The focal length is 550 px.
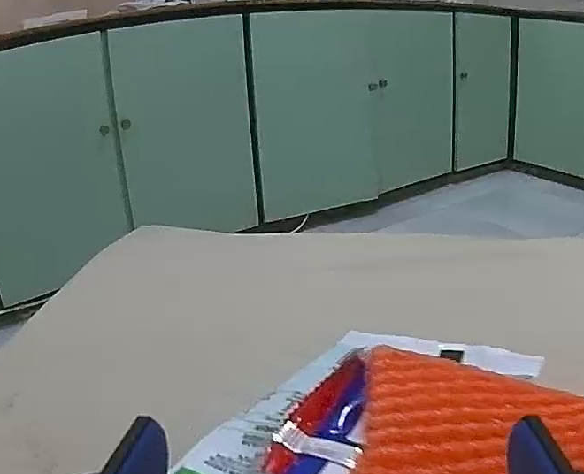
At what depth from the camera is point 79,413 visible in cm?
27.2

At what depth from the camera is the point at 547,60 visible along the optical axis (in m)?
2.134

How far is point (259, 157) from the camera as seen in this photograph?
171.5cm

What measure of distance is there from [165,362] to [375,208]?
1828 mm

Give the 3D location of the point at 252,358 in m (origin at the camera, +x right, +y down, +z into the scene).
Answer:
(-0.023, 0.070, 0.311)

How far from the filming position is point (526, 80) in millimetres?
2256

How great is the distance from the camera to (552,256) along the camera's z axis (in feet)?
1.311

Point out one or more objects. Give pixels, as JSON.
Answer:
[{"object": "orange ribbed foam sleeve", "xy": [495, 452]}]

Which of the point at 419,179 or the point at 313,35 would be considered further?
the point at 419,179

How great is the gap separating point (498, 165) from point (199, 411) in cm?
246.6

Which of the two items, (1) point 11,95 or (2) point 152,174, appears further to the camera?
(2) point 152,174

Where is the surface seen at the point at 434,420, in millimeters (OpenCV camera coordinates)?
(44, 57, 160)

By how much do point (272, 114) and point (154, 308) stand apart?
4.550 feet

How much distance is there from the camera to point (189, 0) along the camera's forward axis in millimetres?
1537

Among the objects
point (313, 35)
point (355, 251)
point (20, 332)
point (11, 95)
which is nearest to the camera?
point (20, 332)

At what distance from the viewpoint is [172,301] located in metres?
0.386

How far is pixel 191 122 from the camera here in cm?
155.8

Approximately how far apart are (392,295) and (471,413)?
205mm
